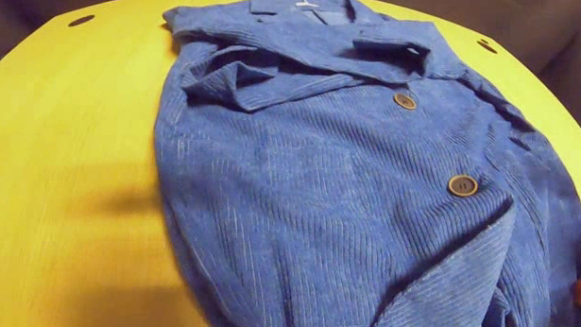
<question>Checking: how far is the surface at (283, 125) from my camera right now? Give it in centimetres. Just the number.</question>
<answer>23.9</answer>
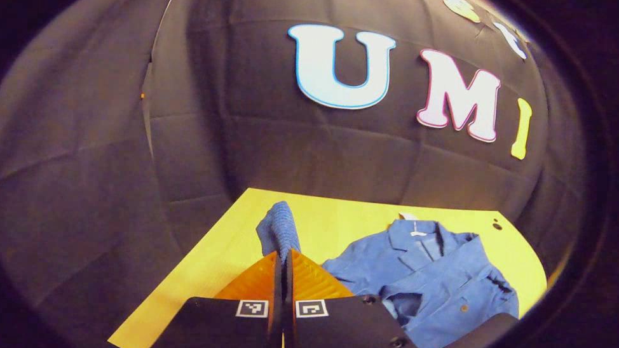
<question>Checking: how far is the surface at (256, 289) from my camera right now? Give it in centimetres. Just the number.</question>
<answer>8.2</answer>
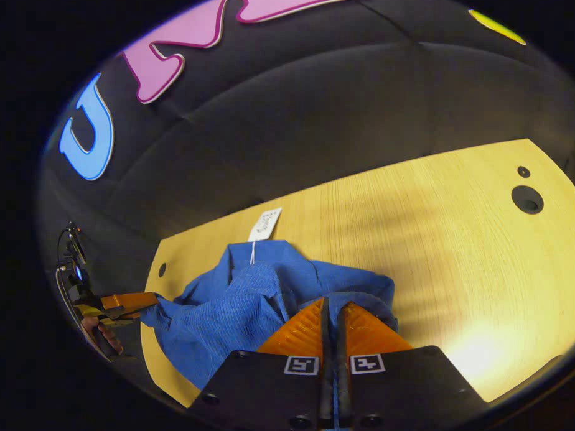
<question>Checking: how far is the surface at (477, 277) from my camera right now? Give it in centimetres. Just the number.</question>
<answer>13.0</answer>
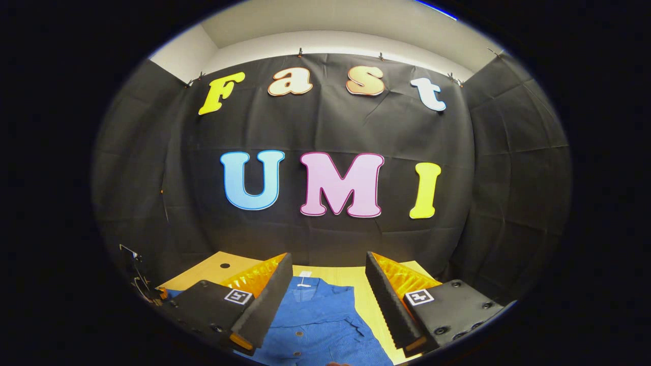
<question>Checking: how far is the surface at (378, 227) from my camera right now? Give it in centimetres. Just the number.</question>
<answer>73.7</answer>
